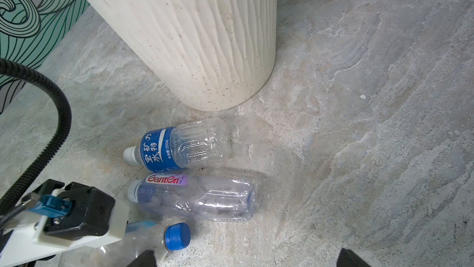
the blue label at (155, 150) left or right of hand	left
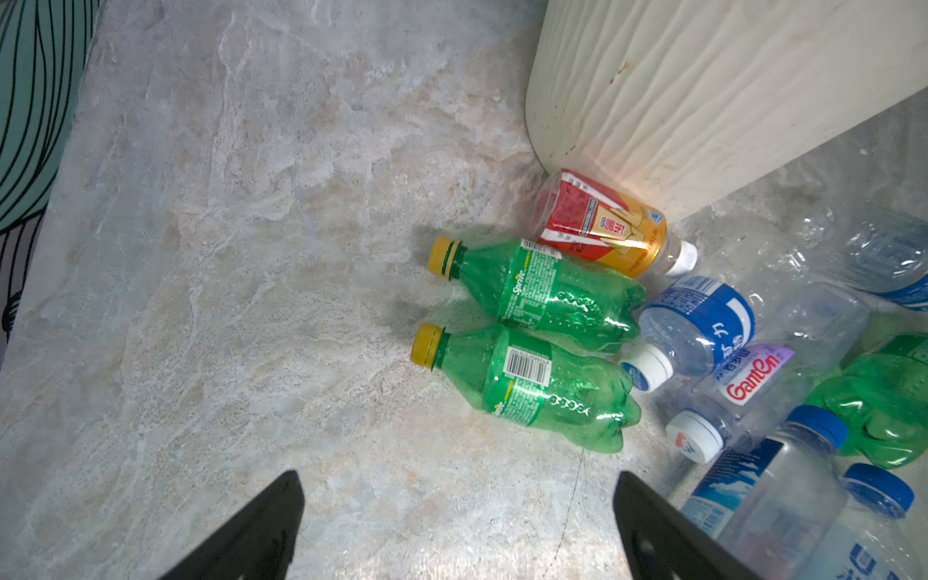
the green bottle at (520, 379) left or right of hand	right
